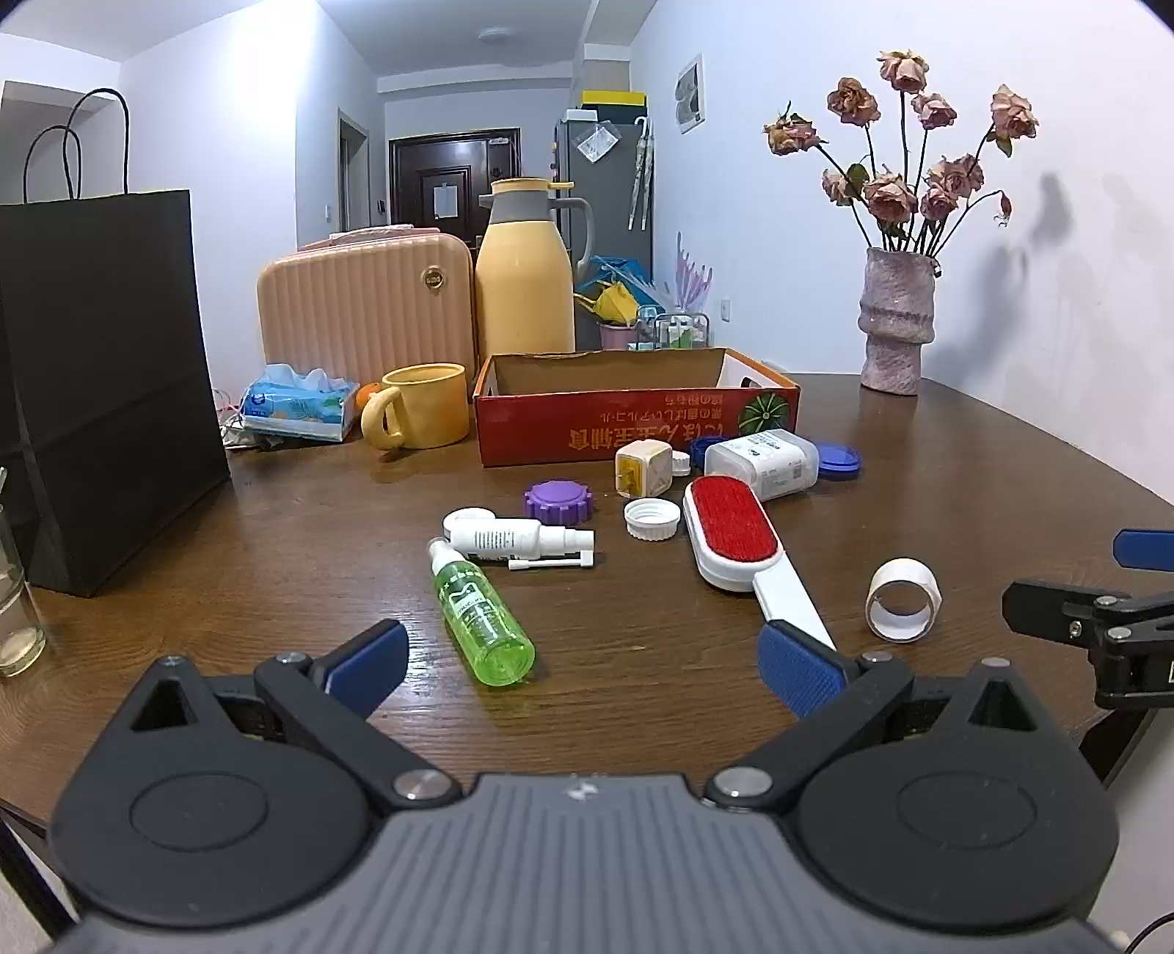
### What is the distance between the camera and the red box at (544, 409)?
Close to 506 mm.

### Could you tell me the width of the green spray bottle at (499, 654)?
30 mm wide.

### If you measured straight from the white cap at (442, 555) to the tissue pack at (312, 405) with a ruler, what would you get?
That's roughly 366 mm.

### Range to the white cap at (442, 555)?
Depth: 336 mm.

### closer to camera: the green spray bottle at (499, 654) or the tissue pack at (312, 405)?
The closer one is the green spray bottle.

